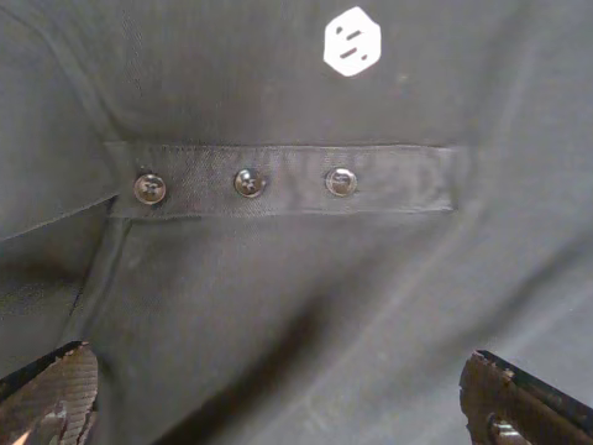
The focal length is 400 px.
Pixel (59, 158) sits 0.15 m from the camera.
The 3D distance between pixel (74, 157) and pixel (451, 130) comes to 0.16 m.
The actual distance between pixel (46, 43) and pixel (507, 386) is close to 0.18 m.
